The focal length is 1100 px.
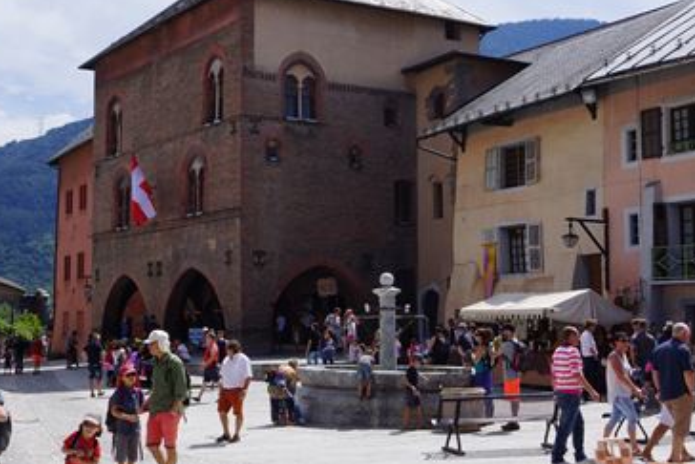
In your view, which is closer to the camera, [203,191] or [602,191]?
[602,191]

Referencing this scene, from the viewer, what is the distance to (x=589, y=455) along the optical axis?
1470 centimetres

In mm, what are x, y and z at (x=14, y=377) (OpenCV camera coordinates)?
(-12399, 5398, 40870)

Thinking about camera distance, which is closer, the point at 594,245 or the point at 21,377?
the point at 594,245

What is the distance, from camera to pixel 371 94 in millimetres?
42789

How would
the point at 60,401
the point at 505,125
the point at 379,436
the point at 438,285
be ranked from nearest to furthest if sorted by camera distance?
the point at 379,436 < the point at 60,401 < the point at 505,125 < the point at 438,285

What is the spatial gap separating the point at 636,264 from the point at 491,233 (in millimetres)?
6632

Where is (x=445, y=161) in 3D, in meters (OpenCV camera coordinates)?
(3.67, -2.64, 41.18)

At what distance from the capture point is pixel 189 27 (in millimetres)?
44218

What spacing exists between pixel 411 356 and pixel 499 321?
10183 millimetres

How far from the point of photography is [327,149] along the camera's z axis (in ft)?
136

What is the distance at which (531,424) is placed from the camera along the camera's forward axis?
1919 centimetres

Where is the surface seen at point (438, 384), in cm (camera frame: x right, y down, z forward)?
(160, 270, 1949)

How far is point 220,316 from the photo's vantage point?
44064mm

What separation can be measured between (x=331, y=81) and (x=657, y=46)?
605 inches

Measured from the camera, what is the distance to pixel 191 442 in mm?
17575

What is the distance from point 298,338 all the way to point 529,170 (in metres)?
11.4

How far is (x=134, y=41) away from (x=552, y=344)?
27283 millimetres

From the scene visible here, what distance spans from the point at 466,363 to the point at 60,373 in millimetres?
22027

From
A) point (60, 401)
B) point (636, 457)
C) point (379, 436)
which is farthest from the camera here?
point (60, 401)

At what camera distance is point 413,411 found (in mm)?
18927

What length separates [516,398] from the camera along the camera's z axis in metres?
18.0

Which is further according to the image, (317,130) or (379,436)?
(317,130)
